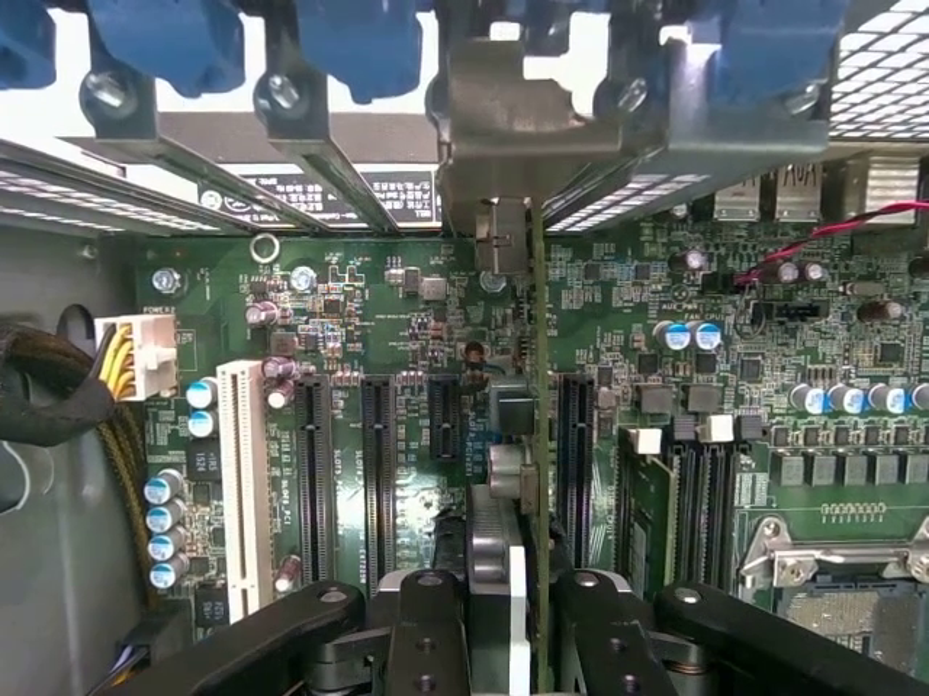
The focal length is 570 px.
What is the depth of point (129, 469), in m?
0.174
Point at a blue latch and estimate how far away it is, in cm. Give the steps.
Position in the image: (365, 45)
Edges: (304, 52), (421, 52)
Size in the image = 421 - 304 = 117 px
True size ≈ 1.2 cm
Distance from the camera = focal length × true size / size in the image = 570 × 1.2 / 117 = 5.8 cm
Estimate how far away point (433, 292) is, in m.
0.177
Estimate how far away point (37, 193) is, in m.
0.099
